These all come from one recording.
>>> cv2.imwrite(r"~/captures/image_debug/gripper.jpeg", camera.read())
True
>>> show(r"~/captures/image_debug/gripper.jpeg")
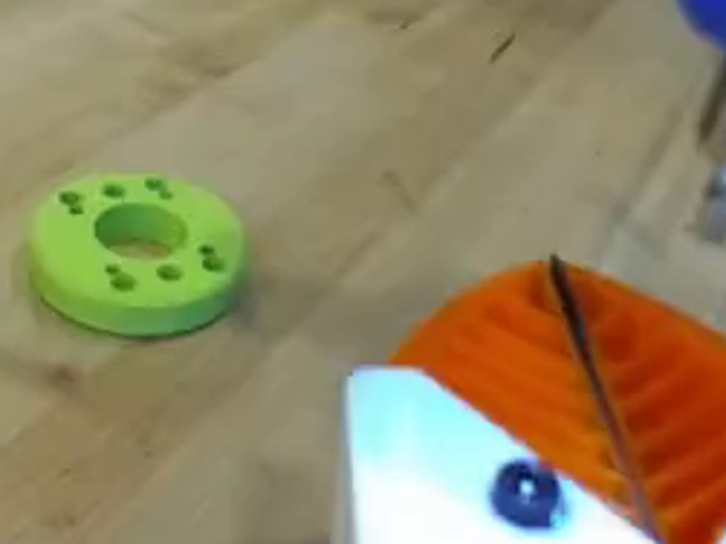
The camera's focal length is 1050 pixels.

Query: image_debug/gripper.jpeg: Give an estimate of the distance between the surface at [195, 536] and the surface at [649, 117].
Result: Around 42.3 centimetres.
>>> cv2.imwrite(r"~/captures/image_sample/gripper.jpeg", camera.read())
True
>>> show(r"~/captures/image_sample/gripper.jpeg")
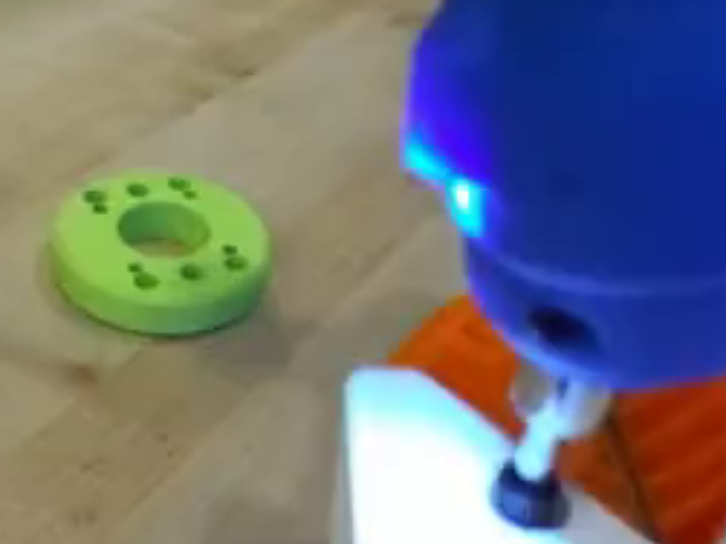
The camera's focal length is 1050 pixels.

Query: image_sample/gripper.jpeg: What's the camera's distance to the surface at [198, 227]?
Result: 43.6 centimetres.
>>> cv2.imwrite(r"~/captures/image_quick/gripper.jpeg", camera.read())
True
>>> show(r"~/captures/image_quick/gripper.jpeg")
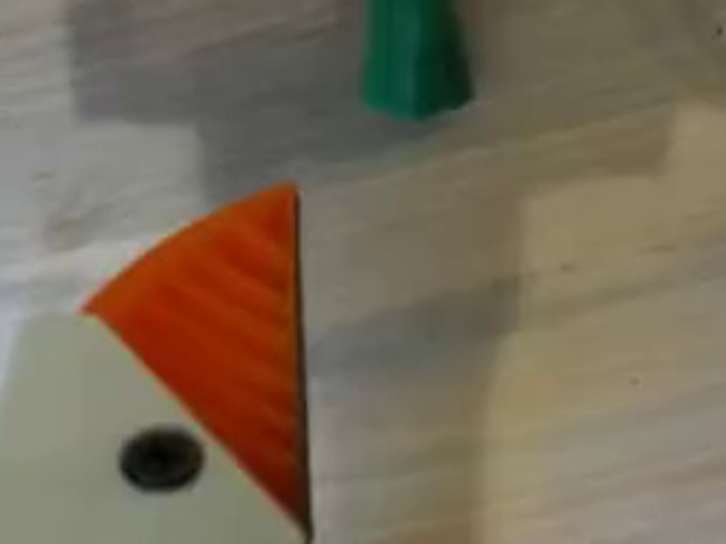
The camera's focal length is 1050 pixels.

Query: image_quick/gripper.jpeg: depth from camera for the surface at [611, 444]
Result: Roughly 35.5 centimetres from the viewpoint.
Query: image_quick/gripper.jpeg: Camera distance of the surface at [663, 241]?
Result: Looks like 33.2 centimetres.
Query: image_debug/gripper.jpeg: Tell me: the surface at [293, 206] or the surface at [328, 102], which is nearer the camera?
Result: That's the surface at [293, 206].
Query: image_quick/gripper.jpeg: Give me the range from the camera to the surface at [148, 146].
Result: Roughly 29.2 centimetres.
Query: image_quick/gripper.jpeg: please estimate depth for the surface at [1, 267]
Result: Roughly 29.8 centimetres from the viewpoint.
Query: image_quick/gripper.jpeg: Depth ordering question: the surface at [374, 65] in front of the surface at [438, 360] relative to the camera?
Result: Yep
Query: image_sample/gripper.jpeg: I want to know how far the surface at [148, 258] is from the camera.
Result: Maybe 40.6 centimetres.
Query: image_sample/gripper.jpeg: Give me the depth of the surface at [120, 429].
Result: That's 36.3 centimetres.
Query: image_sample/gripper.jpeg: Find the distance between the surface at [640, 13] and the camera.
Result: Roughly 9.9 centimetres from the viewpoint.
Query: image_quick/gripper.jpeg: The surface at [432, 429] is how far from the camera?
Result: Its depth is about 34.2 centimetres.
